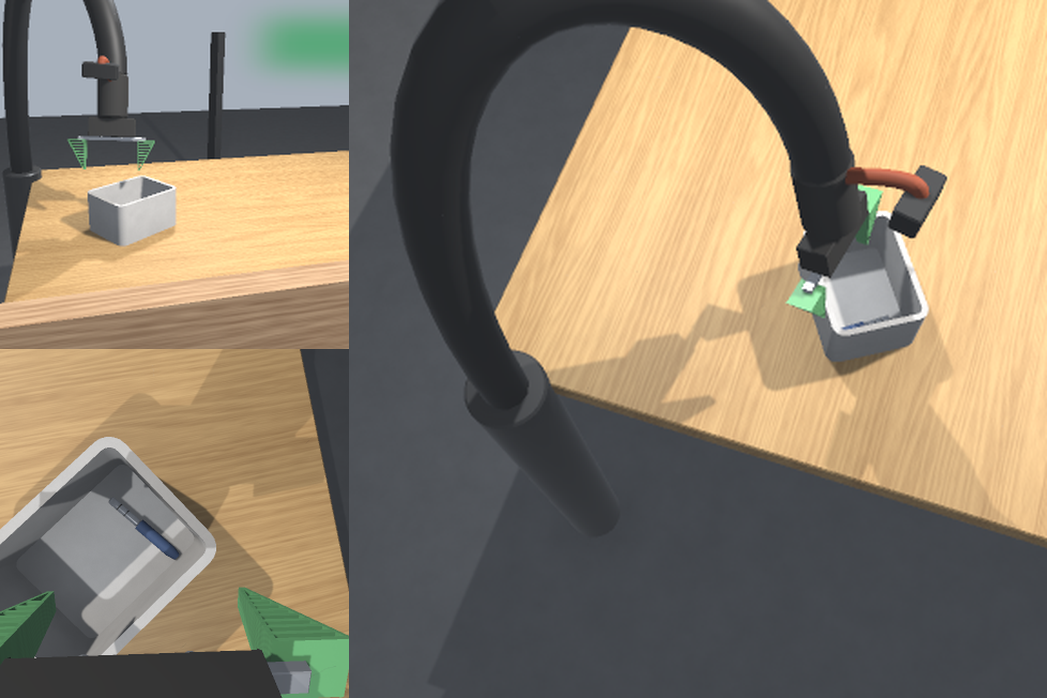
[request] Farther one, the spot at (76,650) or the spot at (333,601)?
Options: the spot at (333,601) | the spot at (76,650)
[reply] the spot at (333,601)
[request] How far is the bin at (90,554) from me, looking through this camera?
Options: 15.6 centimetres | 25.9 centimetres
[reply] 25.9 centimetres
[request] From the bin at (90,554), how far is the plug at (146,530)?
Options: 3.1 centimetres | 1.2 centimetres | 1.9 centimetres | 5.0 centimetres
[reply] 5.0 centimetres
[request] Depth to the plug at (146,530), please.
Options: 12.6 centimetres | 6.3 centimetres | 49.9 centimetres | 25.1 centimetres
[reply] 25.1 centimetres
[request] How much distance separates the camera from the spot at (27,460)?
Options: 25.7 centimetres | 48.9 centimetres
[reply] 25.7 centimetres
